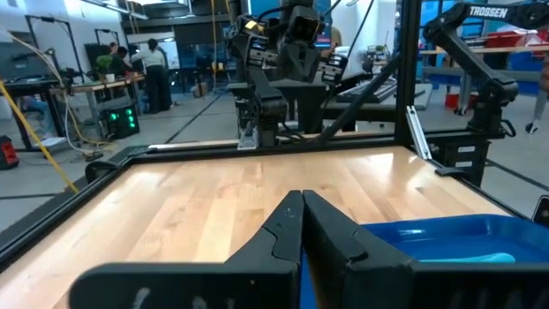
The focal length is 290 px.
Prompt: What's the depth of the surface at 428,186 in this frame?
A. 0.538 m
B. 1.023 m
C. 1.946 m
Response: A.

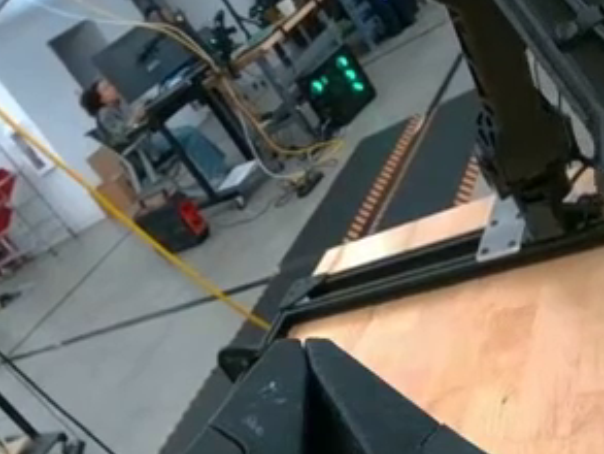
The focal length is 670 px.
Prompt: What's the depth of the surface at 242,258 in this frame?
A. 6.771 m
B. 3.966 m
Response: B.

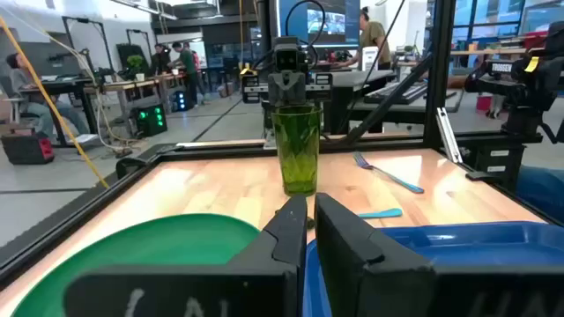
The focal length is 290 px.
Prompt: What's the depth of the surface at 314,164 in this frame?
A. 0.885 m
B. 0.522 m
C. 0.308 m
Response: B.

